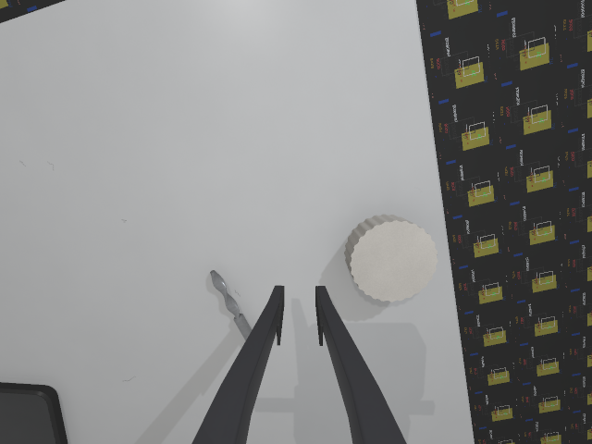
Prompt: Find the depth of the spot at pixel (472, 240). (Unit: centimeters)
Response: I'd say 99.6 centimeters.

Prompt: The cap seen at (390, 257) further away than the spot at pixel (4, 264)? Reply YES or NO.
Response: NO

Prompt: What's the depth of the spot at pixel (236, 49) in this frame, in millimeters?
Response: It's about 137 millimeters away.

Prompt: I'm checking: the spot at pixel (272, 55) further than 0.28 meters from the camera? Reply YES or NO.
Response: NO

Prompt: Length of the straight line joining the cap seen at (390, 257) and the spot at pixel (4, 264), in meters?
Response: Estimated: 0.267 meters.

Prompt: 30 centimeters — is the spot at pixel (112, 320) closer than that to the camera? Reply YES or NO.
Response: YES

